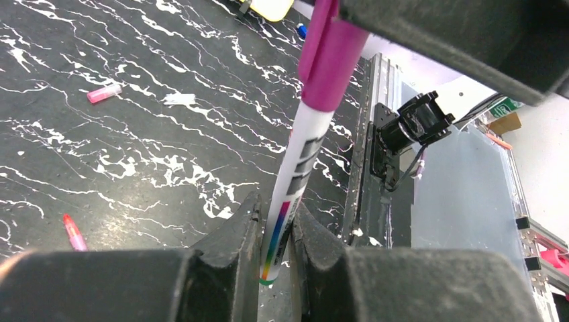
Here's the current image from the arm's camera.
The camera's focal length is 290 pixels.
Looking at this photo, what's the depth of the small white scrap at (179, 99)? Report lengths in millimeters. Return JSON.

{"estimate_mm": 416}

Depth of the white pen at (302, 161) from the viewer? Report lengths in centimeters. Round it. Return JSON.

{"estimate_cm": 9}

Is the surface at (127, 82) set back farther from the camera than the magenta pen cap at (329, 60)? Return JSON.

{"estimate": true}

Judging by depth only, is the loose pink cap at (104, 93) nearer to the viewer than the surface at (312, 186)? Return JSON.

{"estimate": true}

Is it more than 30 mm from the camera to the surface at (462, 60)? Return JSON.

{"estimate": true}

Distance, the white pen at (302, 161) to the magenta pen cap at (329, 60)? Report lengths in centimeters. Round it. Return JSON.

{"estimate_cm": 3}

